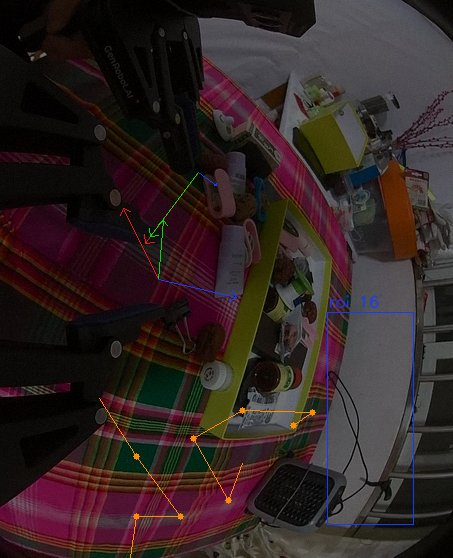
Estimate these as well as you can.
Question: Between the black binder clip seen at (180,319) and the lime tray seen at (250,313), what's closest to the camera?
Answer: The nearer one is the black binder clip.

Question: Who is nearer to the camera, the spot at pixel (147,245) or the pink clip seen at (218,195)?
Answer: The spot at pixel (147,245), by the look of it.

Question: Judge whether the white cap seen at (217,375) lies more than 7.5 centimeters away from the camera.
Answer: yes

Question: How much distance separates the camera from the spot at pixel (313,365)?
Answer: The camera is 28.3 centimeters from the spot at pixel (313,365).

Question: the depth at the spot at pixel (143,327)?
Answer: The spot at pixel (143,327) sits about 15.9 centimeters away.

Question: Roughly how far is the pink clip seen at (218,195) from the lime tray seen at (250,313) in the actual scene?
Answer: Approximately 11.8 centimeters.

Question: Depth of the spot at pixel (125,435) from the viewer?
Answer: 13.3 centimeters.

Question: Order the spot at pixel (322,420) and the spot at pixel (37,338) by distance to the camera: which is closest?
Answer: The spot at pixel (37,338), it seems.

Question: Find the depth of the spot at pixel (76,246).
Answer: Estimated at 12.9 centimeters.

